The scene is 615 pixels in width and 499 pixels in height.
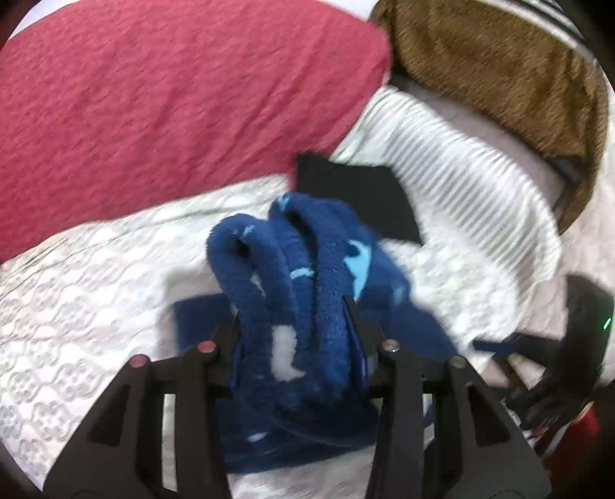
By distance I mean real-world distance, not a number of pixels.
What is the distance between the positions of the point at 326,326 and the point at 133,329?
29.3cm

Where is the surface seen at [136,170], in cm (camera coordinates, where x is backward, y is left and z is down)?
(-35.0, 30.6, -13.9)

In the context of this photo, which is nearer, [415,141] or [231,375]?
[231,375]

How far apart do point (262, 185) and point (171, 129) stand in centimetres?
24.5

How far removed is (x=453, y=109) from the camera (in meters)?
0.623

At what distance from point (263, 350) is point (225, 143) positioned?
0.442m

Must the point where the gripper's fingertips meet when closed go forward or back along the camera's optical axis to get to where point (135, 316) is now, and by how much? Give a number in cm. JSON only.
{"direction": "forward", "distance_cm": 13.3}

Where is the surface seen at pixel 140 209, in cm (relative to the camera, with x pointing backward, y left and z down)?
(-39.8, 32.4, -7.2)

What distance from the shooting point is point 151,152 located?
0.350 m

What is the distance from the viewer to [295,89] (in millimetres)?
451

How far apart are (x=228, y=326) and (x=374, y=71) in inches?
29.93

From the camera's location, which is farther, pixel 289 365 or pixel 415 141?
pixel 415 141

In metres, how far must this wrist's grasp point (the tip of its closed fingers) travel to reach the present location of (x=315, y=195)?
0.370

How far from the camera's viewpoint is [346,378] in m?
0.086

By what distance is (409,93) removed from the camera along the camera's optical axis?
718 mm

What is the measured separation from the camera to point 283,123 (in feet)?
1.600

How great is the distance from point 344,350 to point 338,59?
643 millimetres

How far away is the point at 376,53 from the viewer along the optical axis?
50.8cm

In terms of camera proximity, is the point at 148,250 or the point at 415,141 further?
the point at 415,141

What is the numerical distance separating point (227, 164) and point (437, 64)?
0.780 meters

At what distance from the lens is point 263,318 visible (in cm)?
10.4

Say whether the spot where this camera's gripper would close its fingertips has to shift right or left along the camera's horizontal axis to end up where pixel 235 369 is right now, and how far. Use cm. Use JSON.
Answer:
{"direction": "left", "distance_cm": 2.3}

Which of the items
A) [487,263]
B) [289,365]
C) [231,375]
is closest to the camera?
[231,375]

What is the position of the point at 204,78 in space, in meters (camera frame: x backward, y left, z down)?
(-0.329, 0.174, -0.306)

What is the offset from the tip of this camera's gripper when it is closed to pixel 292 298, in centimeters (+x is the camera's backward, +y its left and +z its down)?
(2.2, 0.3, -0.9)

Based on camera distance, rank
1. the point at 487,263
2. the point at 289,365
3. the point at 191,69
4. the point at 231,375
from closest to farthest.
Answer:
the point at 231,375 → the point at 289,365 → the point at 191,69 → the point at 487,263

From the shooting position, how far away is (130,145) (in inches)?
12.47
